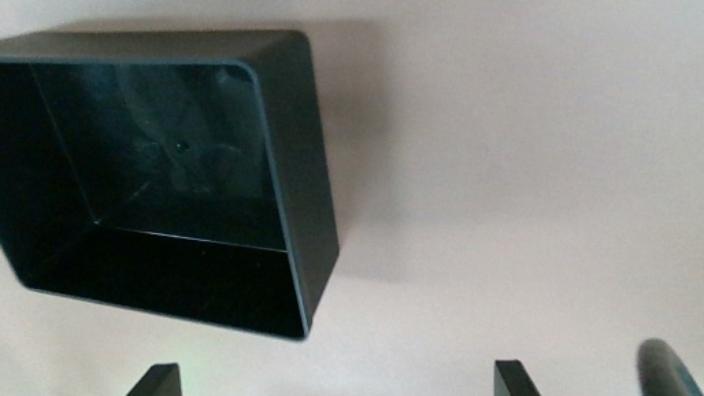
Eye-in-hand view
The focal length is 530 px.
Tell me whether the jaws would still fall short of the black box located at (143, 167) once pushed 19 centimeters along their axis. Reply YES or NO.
YES.

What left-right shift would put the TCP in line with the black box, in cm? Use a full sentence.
Lining my fingers up with the black box takes a sideways move of 19.7 centimeters to the left.

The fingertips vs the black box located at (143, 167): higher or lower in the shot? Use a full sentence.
In the shot, the fingertips appear lower than the black box located at (143, 167).

